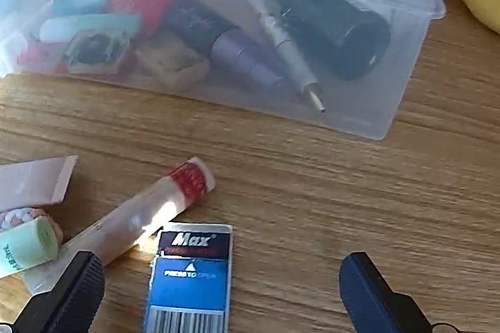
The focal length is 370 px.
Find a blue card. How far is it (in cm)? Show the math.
Position in the image: (190, 296)
Edge pixels: (147, 289), (230, 297)
Size in pixels = √((230 − 147)² + (297 − 289)²) = 83 px
True size ≈ 2.8 cm
Depth = focal length × true size / size in pixels = 370 × 2.8 / 83 = 12.5 cm
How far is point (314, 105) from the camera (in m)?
0.165
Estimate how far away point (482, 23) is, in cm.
24.4
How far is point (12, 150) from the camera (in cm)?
17.9
